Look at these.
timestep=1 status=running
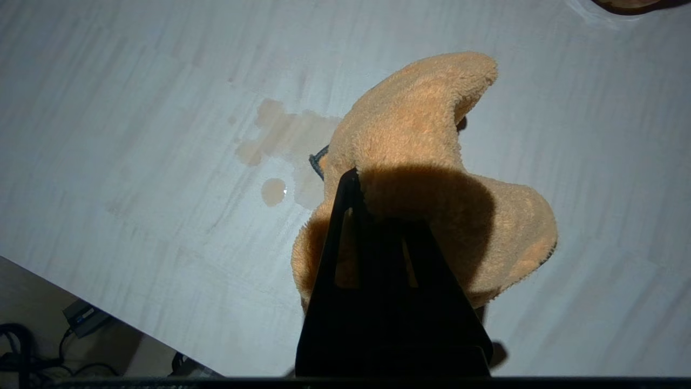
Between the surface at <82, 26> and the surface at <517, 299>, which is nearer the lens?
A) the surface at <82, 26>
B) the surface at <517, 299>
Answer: B
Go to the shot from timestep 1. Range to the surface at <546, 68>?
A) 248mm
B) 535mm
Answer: A
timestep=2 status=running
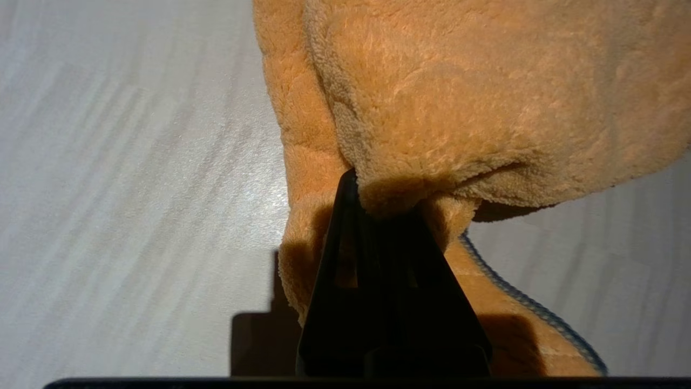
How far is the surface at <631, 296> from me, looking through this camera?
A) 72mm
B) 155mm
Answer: B
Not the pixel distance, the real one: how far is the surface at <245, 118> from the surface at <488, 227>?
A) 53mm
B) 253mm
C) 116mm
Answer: C
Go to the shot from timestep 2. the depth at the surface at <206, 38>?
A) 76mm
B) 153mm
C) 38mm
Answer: B
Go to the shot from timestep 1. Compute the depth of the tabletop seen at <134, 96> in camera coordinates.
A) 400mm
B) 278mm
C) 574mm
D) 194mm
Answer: B
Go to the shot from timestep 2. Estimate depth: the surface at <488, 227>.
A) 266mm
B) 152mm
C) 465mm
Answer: B
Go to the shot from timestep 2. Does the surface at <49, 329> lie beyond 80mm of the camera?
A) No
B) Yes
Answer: B
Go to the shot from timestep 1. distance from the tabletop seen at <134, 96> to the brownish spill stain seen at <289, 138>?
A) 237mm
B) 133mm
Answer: B
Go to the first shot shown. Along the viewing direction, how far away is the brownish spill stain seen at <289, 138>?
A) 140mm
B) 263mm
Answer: B
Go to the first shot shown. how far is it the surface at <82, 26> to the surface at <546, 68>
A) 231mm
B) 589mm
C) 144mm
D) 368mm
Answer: D
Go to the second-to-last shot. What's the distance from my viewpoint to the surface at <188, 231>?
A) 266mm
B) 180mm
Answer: A
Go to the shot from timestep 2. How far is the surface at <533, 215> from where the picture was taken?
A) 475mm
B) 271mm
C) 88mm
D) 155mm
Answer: D
